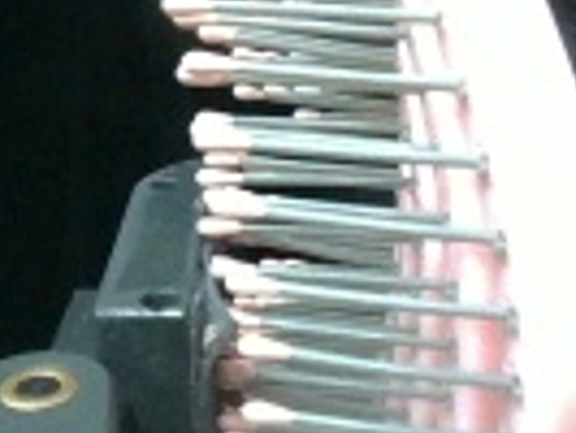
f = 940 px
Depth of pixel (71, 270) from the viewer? About 143.8cm
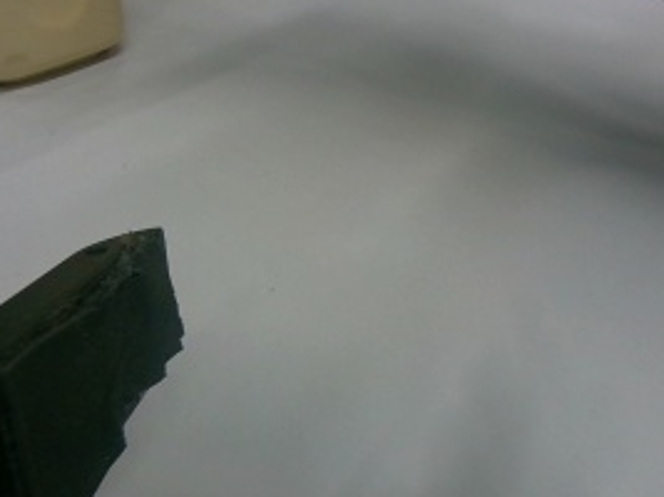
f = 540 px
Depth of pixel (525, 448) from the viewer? About 16.0cm
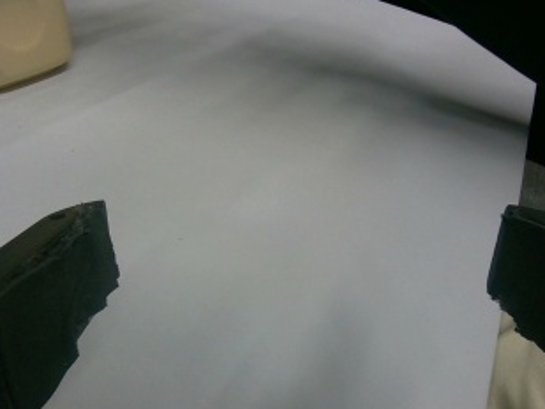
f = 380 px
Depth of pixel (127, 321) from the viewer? About 15.2cm
